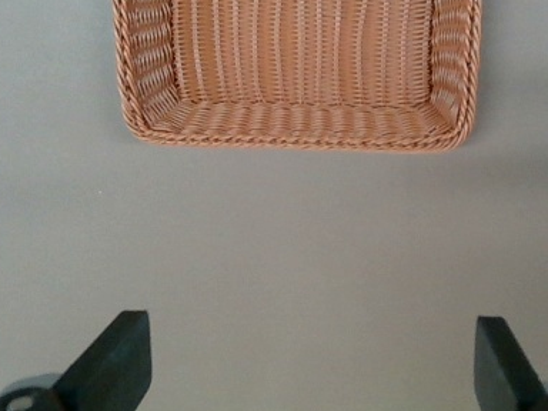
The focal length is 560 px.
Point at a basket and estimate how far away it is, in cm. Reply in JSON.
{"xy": [294, 13], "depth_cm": 57.2}
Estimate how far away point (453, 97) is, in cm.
54.7
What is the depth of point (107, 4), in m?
0.580
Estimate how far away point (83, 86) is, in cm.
59.8
